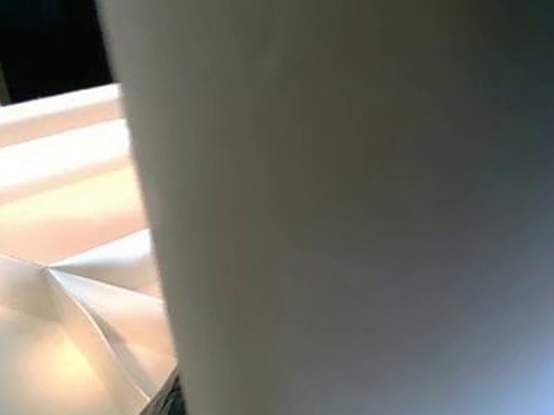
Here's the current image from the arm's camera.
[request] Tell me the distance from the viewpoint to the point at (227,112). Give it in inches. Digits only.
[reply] 1.9
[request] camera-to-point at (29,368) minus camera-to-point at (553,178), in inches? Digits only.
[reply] 6.9
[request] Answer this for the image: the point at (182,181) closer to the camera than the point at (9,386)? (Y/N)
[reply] Y
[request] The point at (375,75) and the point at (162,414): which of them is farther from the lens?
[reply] point at (162,414)
